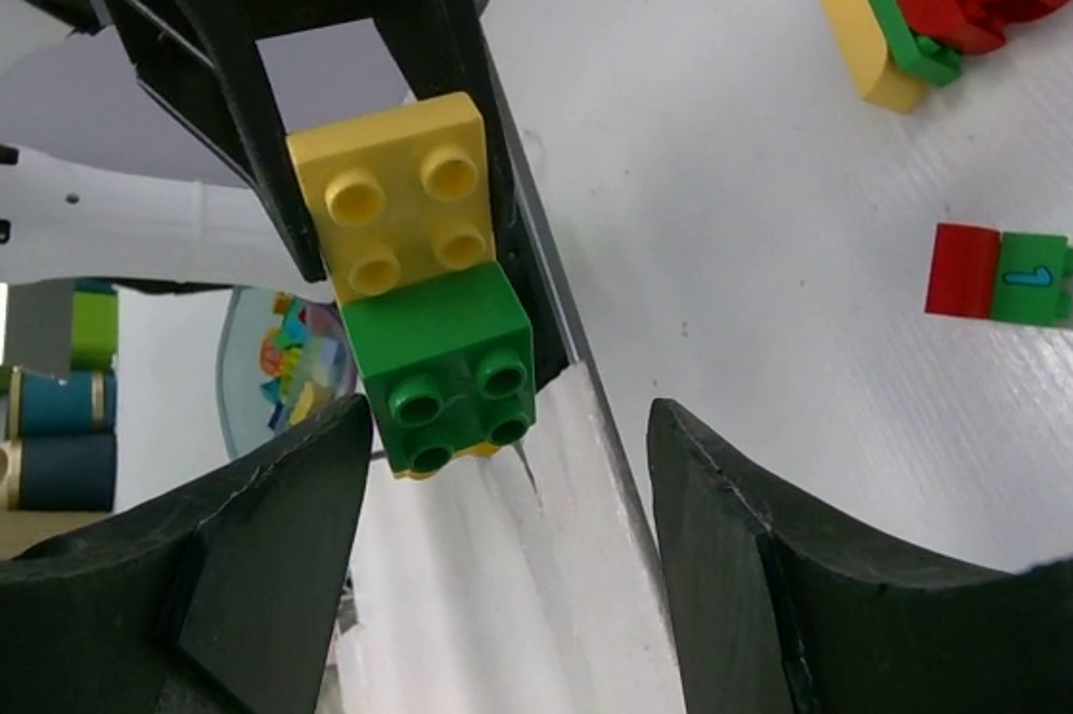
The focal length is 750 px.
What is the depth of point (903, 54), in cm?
29.8
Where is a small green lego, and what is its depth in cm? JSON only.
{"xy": [922, 56], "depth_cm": 29.3}
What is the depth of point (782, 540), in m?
0.08
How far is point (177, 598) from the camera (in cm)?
6.9
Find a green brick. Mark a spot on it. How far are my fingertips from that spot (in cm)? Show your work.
Where the fingertips would meet: pixel (507, 409), depth ~ 14.9 cm
Green brick: pixel (439, 343), depth ~ 13.3 cm
Forward = object depth - fingertip depth = 13.3 - 14.9 = -1.6 cm
Right of the fingertips ~ -1.1 cm
Down from the fingertips ~ -1.4 cm
Distance = sqrt(forward**2 + right**2 + down**2) = sqrt((-1.6)**2 + (-1.1)**2 + (-1.4)**2) = 2.4 cm
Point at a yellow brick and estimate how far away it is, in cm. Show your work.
Pixel: (393, 180)
Edge pixels: (315, 219), (486, 176)
Span in the image = sqrt((486 - 315)**2 + (219 - 176)**2) = 176 px
Real span ~ 3.0 cm
Distance = focal length * real span / span in the image = 750 * 3.0 / 176 = 12.8 cm
